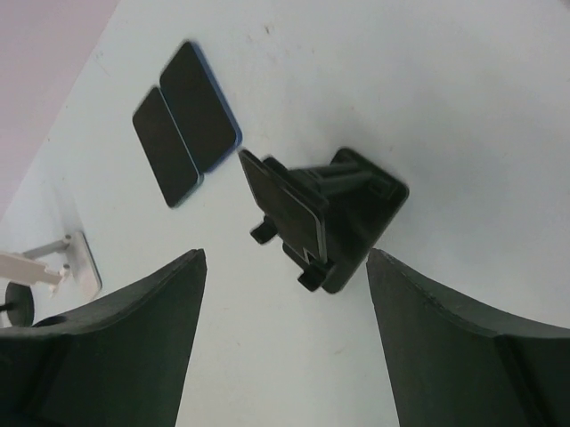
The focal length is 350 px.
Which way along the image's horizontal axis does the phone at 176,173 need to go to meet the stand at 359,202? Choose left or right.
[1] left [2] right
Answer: 2
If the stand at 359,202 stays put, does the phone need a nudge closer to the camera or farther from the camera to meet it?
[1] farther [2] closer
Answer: 2
